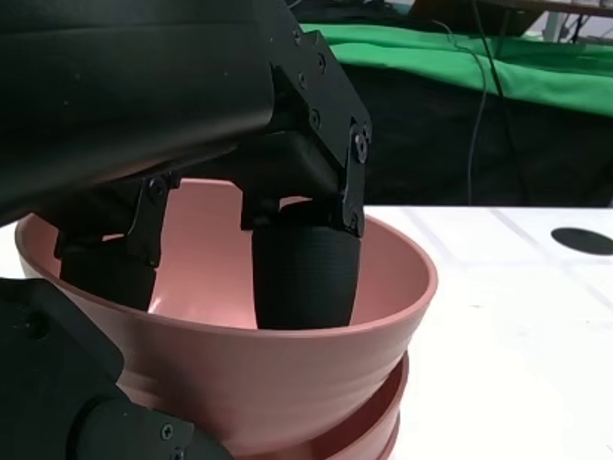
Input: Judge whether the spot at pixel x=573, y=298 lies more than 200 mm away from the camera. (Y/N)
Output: Y
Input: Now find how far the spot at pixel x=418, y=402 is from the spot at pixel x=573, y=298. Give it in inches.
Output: 7.3 in
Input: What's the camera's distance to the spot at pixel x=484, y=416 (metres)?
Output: 0.293 m
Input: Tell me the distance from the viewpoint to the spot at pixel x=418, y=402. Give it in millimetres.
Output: 297 mm
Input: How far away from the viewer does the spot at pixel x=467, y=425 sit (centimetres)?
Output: 28.5 cm
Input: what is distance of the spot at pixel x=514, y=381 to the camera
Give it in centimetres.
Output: 32.3 cm
